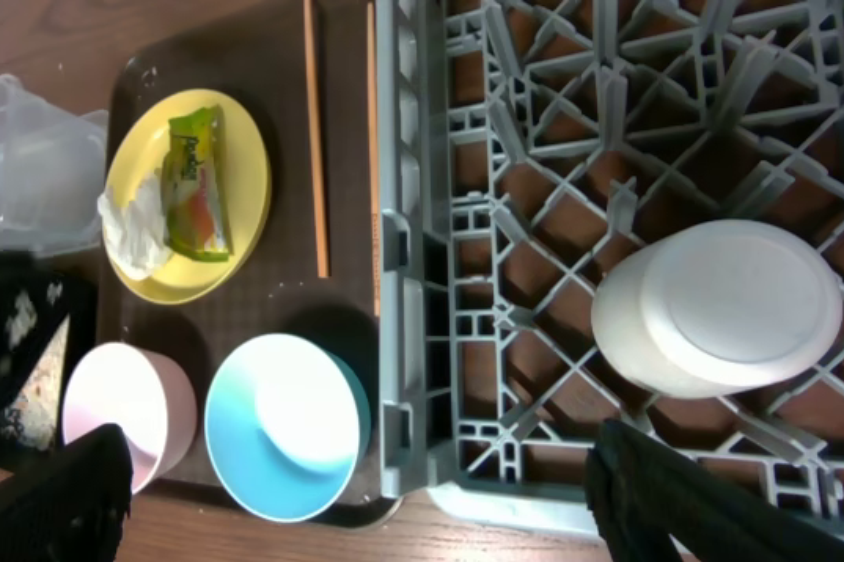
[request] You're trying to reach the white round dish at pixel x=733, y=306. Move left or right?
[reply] right
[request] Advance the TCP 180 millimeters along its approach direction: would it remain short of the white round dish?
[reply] Nope.
